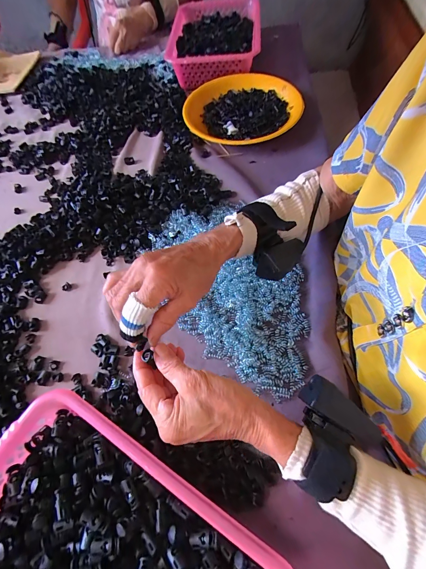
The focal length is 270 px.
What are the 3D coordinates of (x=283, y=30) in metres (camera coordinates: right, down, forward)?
(0.213, -0.770, 0.833)

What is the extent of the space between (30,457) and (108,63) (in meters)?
0.972

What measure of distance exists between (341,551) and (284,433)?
158mm

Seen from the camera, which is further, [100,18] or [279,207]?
[100,18]

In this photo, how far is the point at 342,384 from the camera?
0.318 meters

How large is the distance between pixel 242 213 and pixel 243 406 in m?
0.203

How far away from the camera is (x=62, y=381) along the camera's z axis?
14.49 inches

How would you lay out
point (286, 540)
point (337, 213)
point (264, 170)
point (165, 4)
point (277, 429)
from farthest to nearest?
1. point (165, 4)
2. point (264, 170)
3. point (337, 213)
4. point (286, 540)
5. point (277, 429)

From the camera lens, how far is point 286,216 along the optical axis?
0.329 metres

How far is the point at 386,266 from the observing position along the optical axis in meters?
0.265

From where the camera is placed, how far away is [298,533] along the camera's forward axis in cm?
26.6

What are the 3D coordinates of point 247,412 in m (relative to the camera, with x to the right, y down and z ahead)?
(0.028, 0.103, 0.216)

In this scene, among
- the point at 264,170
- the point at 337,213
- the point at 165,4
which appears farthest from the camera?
the point at 165,4

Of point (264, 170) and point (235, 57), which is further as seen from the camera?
point (235, 57)

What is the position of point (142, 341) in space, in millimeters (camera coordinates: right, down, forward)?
(-66, 53, 248)

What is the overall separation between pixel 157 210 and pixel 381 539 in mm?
474

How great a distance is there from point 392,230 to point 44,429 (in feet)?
1.344

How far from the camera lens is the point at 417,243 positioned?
0.231m

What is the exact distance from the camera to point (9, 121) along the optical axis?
27.02 inches

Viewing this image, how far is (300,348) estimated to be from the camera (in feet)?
1.188

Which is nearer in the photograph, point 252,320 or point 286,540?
point 286,540

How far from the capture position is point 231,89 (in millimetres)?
633

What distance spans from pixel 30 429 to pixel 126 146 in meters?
0.554
